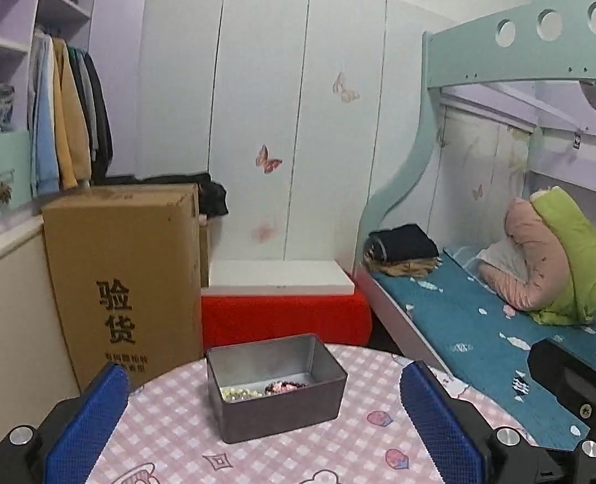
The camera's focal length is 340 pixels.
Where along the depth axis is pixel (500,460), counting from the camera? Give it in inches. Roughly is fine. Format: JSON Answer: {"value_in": 2}
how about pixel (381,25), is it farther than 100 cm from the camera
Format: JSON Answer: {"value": true}
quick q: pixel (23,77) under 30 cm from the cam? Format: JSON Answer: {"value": false}
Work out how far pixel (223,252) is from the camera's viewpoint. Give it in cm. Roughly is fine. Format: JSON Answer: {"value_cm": 170}
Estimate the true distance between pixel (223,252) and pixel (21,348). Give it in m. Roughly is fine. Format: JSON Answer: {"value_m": 1.11}
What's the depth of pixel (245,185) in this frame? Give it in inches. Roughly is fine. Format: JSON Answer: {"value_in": 64}
